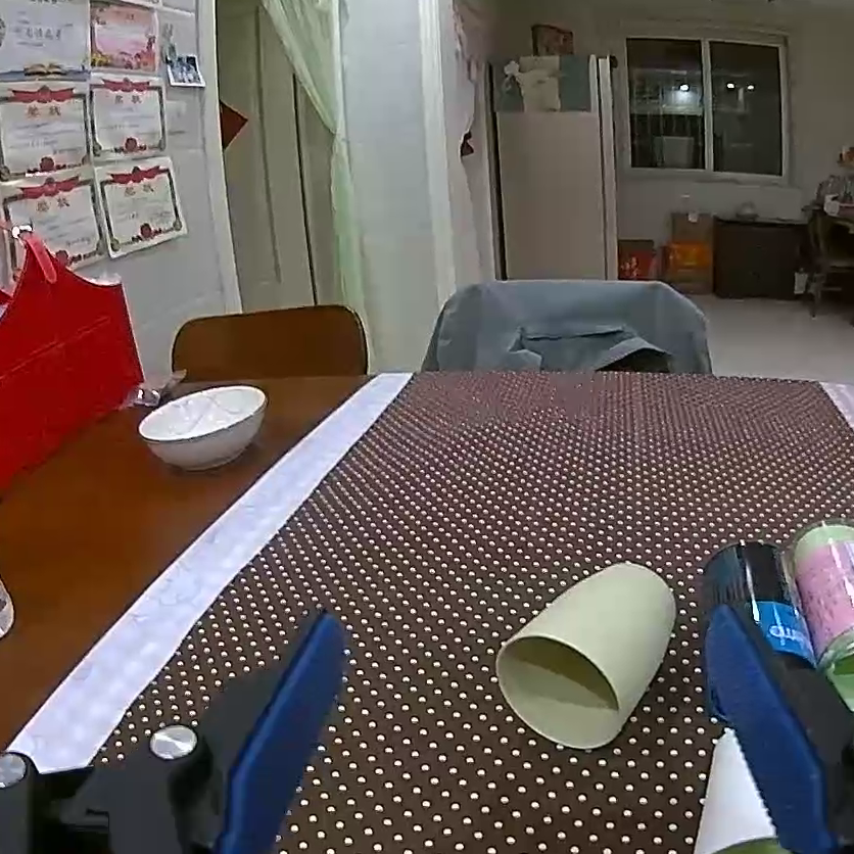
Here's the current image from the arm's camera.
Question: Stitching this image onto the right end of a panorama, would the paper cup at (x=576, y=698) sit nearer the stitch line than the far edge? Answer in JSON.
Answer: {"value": "no"}

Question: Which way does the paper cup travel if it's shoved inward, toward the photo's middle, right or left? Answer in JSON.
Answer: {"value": "left"}

